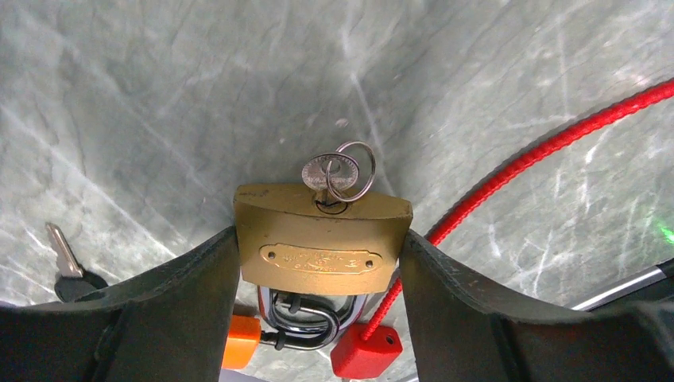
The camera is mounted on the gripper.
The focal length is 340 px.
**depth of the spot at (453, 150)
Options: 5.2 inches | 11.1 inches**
5.2 inches

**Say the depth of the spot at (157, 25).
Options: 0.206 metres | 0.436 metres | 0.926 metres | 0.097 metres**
0.097 metres

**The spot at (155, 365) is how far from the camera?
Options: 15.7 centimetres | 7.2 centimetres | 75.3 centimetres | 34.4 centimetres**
7.2 centimetres

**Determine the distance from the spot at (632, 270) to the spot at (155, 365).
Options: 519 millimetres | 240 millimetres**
240 millimetres

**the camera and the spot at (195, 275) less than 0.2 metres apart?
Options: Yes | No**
Yes

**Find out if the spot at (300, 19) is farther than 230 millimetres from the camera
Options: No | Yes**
No

